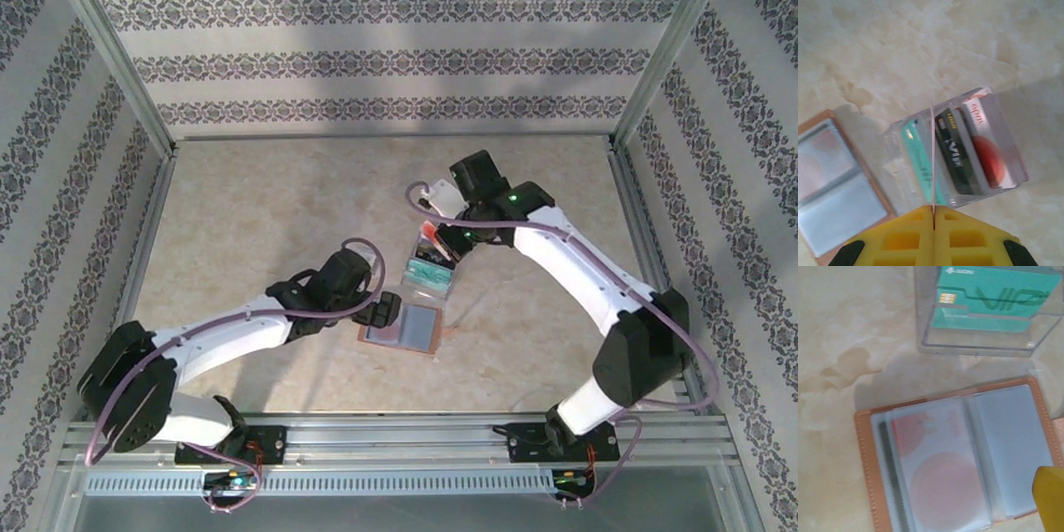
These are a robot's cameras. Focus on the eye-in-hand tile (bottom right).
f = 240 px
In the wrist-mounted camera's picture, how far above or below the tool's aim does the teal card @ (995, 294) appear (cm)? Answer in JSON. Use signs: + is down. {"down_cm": -5.7}
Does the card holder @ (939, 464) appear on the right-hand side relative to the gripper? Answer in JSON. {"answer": true}
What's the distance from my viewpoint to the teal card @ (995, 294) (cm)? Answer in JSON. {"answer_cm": 17.9}
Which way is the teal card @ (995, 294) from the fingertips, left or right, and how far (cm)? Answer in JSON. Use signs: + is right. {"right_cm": 6.1}
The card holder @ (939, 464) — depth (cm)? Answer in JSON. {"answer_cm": 17.4}
